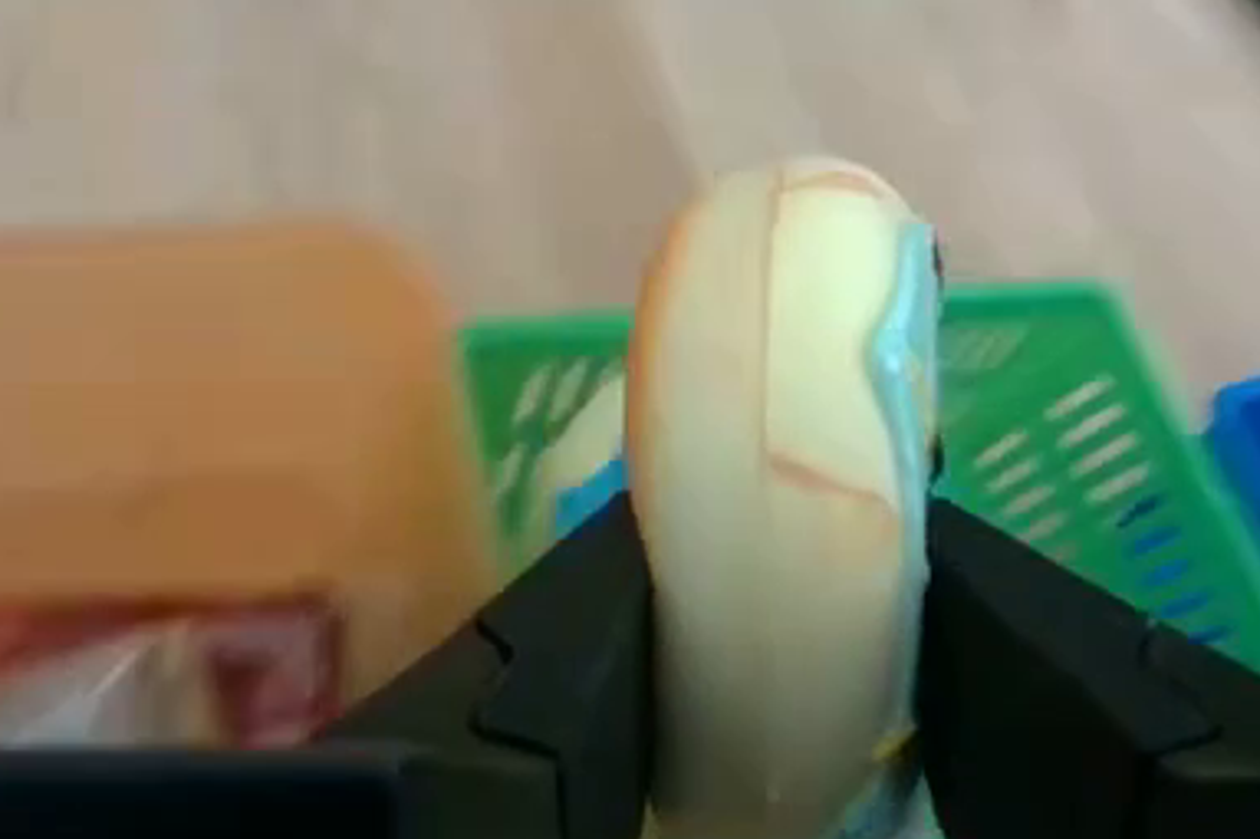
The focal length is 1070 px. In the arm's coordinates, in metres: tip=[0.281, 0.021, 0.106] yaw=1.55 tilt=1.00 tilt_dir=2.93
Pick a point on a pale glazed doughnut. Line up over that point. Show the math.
Pale glazed doughnut: pixel (784, 462)
Where the gripper would land: (770, 527)
Gap right in the picture ≈ -0.010 m
Gap up in the picture ≈ -0.008 m (as if seen from straight overhead; perspective puts the point's pixel above the landing spot)
Picture right, in the arm's axes = (cos(yaw), sin(yaw)) = (cos(1.55), sin(1.55)) = (0.021, 1.000)
Picture up, in the arm's axes = (-sin(yaw), cos(yaw)) = (-1.000, 0.021)
Move = gap right × picture right + gap up × picture up = -0.010 × (0.021, 1.000) + (-0.008) × (-1.000, 0.021) = (0.008, -0.010) m
New position = tip + move = (0.281, 0.021) + (0.008, -0.010) = (0.289, 0.011) m
Distance to move = √(0.008² + (-0.010)²) = 0.013 m
Lined up before the move (within 0.02 m)? 0.013 < 0.02, so yes
